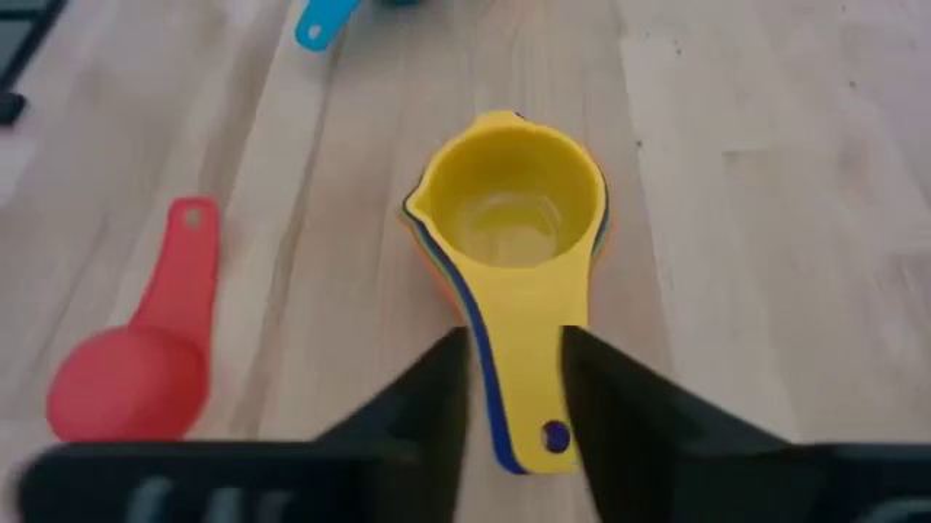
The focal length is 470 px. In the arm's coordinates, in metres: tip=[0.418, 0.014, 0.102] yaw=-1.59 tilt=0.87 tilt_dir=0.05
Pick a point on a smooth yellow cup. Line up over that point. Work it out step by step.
Smooth yellow cup: pixel (505, 205)
Where the gripper would land: (512, 397)
Error right in the image ≈ 0.000 m
Error up in the image ≈ 0.093 m
Image right, in the arm's axes = (cos(yaw), sin(yaw)) = (cos(-1.59), sin(-1.59)) = (-0.019, -1.000)
Image up, in the arm's axes = (-sin(yaw), cos(yaw)) = (1.000, -0.019)
Move = error right × image right + error up × image up = 0.000 × (-0.019, -1.000) + 0.093 × (1.000, -0.019) = (0.093, -0.002) m
Target = tip + move = (0.418, 0.014) + (0.093, -0.002) = (0.511, 0.012) m
Distance to move = √(0.093² + (-0.002)²) = 0.093 m
Lined up before moving (within 0.02 m)? 0.093 ≥ 0.02, so no
